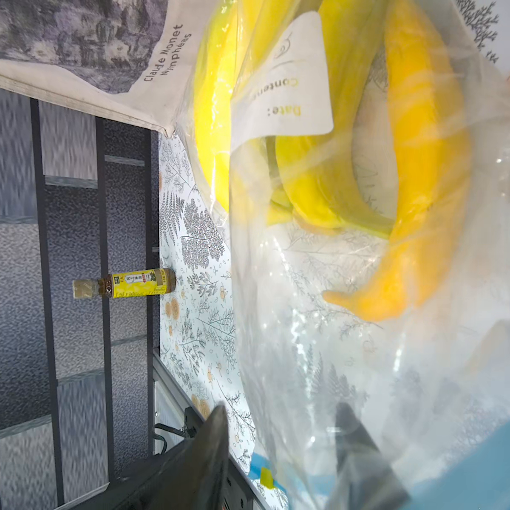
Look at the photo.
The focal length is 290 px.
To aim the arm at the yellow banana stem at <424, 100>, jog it 0.071 meters right and 0.090 meters up.
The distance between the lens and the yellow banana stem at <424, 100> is 0.140 meters.
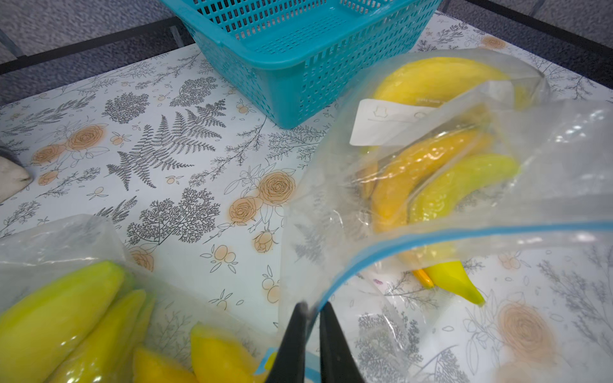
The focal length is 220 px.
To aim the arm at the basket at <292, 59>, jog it 0.013 meters left and 0.097 meters up.
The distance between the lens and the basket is 0.168 meters.
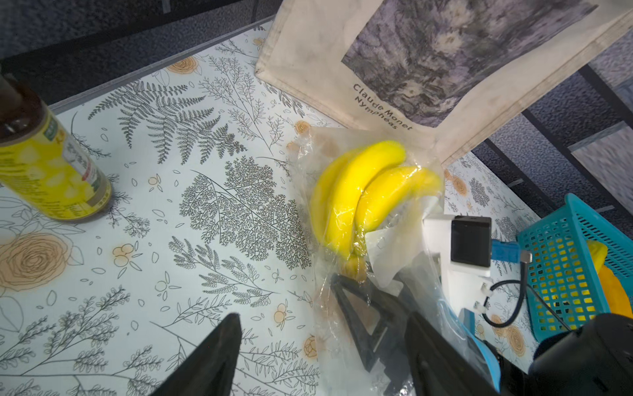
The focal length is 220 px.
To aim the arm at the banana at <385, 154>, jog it 0.072 meters right and 0.017 meters up.
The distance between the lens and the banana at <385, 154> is 0.241 meters.
